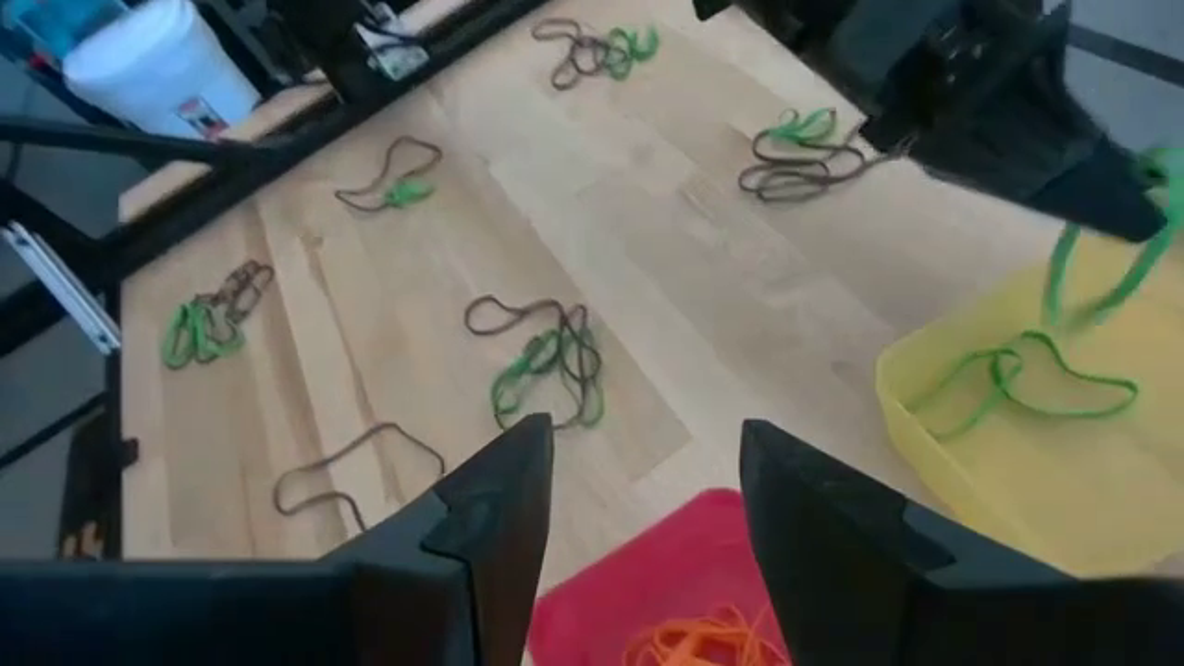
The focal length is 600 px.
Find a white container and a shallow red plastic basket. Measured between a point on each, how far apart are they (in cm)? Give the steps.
White container: pixel (150, 67), depth ~ 189.4 cm
Shallow red plastic basket: pixel (685, 572), depth ~ 32.3 cm
Offset across the image ~ 176.2 cm
Depth offset = 189.4 - 32.3 = 157.1 cm
Straight-line distance = sqrt(offset across the image**2 + depth offset**2) = sqrt(176.2**2 + 157.1**2) = 236.1 cm
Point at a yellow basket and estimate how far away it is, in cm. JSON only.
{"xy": [1066, 487], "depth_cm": 29.9}
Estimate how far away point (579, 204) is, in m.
0.516
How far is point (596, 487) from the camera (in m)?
0.379
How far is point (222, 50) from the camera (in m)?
2.103
